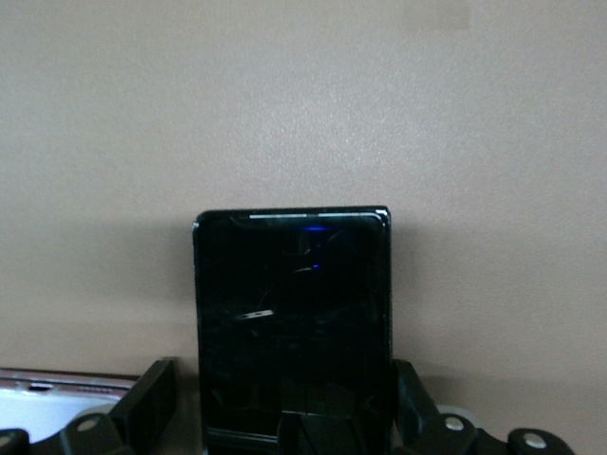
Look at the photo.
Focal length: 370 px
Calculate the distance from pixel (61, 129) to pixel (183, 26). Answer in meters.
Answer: 0.061 m
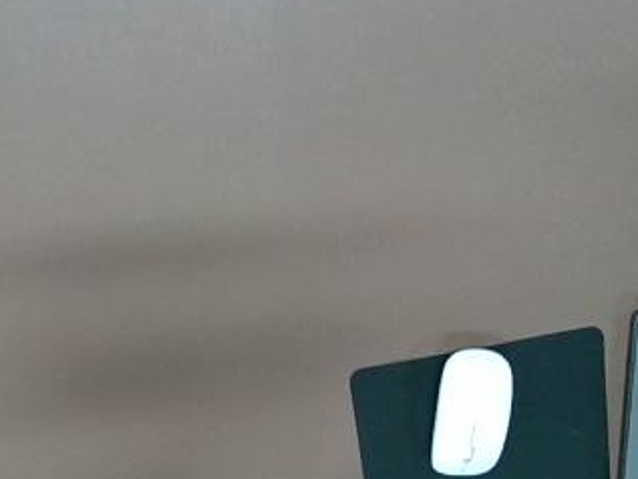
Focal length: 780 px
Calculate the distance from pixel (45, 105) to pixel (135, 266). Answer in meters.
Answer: 0.137 m
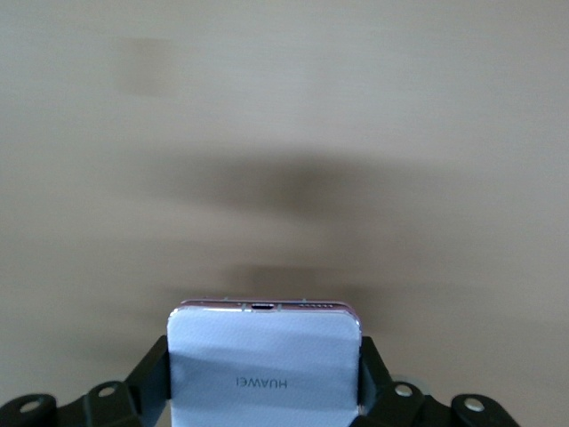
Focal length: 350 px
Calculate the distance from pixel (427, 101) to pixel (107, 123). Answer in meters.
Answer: 0.180 m
